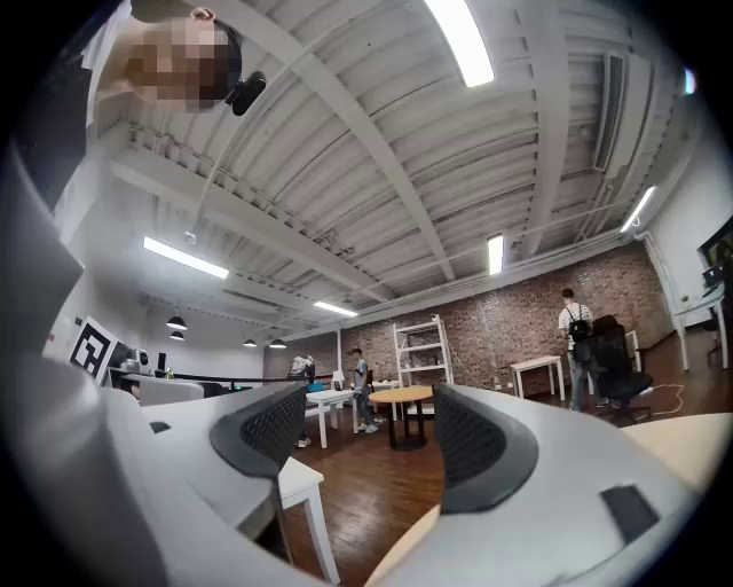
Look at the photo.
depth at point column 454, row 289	3904 mm
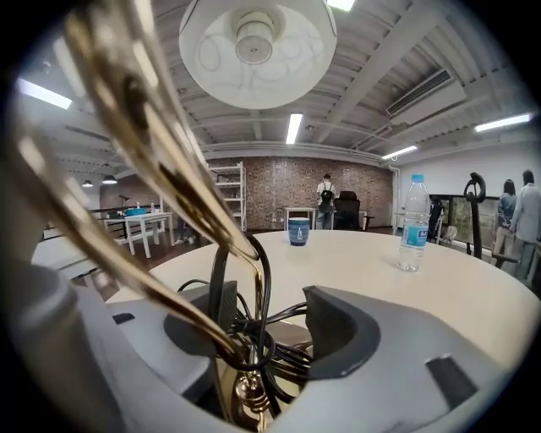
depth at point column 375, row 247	399 mm
